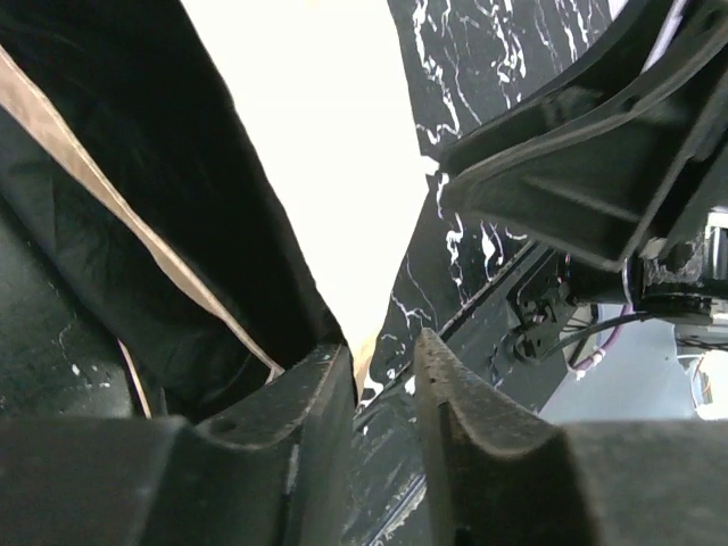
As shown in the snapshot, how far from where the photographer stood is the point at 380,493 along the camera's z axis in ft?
1.01

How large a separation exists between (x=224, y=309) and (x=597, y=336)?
42.0cm

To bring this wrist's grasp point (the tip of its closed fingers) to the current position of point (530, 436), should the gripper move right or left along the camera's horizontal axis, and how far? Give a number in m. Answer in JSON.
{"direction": "right", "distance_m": 0.018}

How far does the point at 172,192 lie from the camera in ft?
0.70

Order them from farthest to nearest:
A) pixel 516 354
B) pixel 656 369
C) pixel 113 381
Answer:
pixel 656 369 > pixel 516 354 > pixel 113 381

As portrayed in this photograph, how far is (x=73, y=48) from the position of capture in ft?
0.64

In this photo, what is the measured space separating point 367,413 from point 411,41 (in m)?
0.25

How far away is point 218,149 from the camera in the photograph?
0.22 meters

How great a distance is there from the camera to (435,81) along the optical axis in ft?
1.14

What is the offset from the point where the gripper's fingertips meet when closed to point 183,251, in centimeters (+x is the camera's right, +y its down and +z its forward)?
(-8.2, -2.8, 6.3)

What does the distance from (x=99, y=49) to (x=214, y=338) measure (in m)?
0.13

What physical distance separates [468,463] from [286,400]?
0.04 meters

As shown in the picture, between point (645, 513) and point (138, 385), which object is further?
point (138, 385)

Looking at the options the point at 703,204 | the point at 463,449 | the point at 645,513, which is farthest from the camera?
the point at 703,204

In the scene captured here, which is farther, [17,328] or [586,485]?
[17,328]

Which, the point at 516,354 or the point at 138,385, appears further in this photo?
the point at 516,354

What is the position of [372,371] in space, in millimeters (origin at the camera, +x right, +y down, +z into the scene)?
(6, 61, 305)

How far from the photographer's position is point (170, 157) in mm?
215

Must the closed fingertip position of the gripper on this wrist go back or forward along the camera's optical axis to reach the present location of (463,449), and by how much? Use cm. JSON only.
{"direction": "back", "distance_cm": 8.5}

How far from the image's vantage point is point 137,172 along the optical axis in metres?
0.21

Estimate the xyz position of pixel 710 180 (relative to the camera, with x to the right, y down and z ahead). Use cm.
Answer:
(12.8, -3.4, 17.4)

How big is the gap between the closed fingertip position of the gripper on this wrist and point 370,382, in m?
0.16

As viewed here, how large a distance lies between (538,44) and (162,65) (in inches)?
14.20

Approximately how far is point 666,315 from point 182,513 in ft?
1.37

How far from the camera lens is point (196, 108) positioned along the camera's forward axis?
0.698 ft

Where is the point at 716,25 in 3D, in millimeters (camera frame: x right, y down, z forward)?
(109, -77, 146)

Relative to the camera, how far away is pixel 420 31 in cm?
33.8
